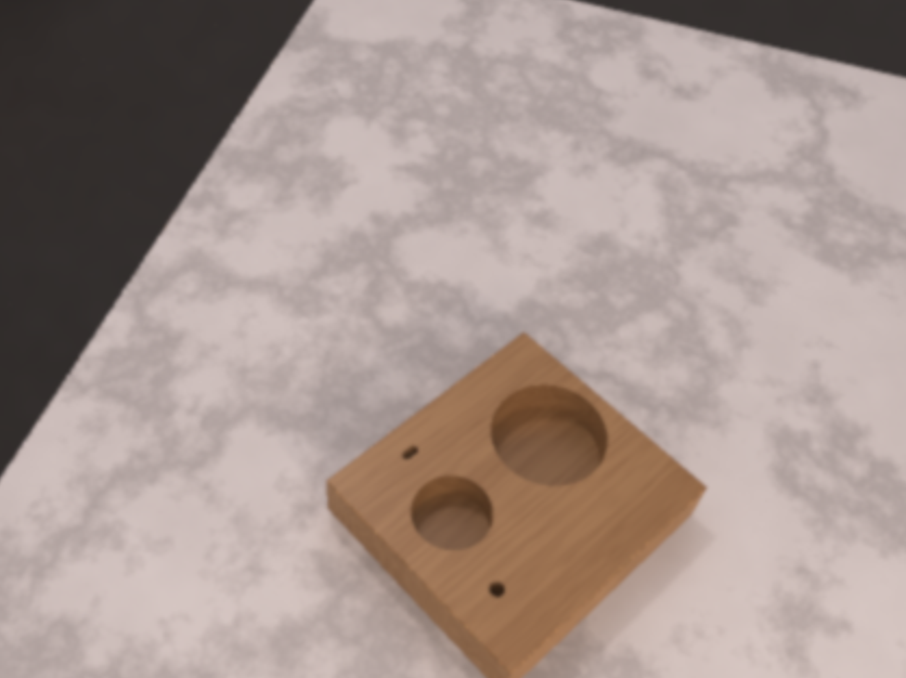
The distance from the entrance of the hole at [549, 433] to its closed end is 0.02 metres.
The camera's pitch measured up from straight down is 36°.
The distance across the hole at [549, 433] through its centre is 0.05 metres.
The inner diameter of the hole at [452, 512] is 0.03 metres.
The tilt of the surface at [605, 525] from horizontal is 0°.
